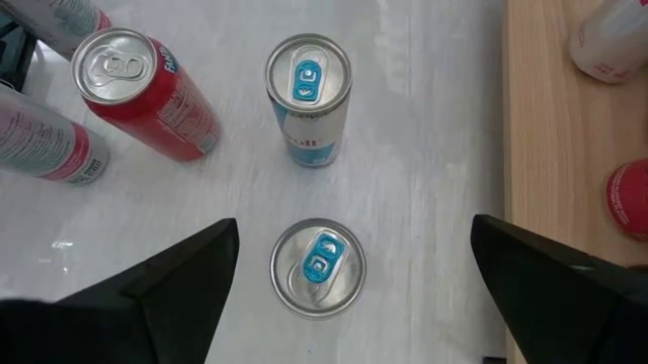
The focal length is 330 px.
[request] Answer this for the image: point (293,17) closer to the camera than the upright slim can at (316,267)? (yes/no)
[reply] no
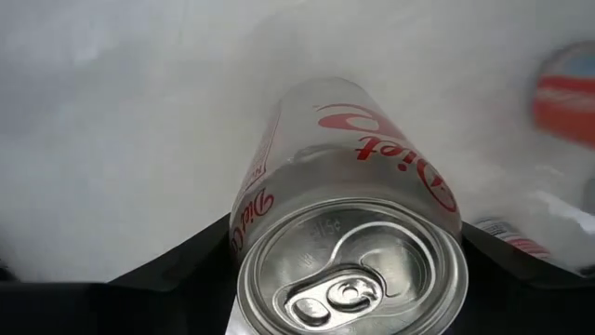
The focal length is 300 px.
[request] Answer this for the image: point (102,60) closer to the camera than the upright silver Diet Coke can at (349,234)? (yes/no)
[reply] no
